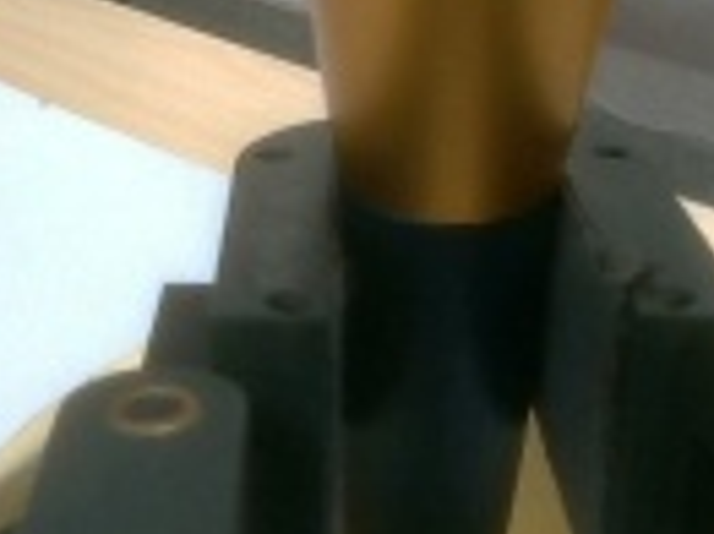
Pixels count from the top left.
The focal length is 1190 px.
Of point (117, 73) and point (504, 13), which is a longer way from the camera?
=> Point (117, 73)
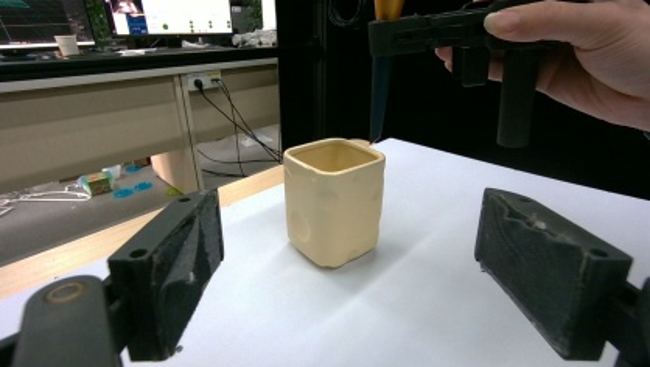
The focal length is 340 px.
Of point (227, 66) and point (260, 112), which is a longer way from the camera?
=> Point (260, 112)
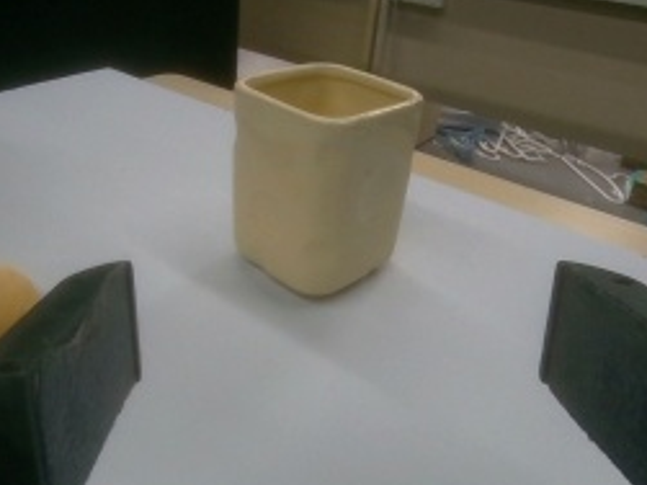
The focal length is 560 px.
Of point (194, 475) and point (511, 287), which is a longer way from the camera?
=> Point (511, 287)
